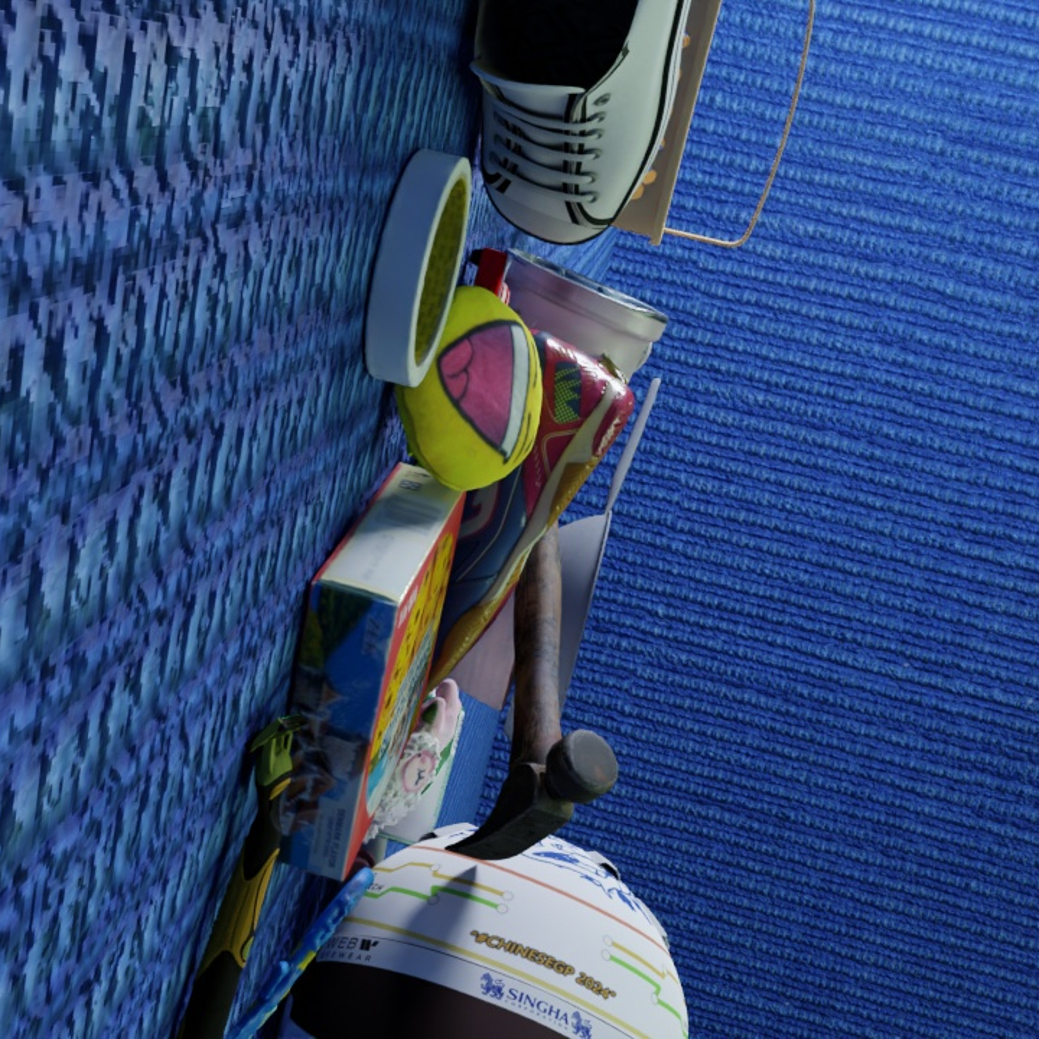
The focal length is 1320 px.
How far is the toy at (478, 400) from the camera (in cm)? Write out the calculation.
Edges: (469, 285), (469, 491)
True span ≈ 9.6 cm
Span in pixels = 491 - 285 = 206 px
Distance = focal length · true span / span in pixels = 1320 · 9.6 / 206 = 61.5 cm
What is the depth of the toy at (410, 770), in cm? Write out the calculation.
Edges: (452, 679), (391, 838)
True span ≈ 10.2 cm
Span in pixels = √((452 - 391)² + (838 - 679)²) = 170 px
Distance = focal length · true span / span in pixels = 1320 · 10.2 / 170 = 79.2 cm
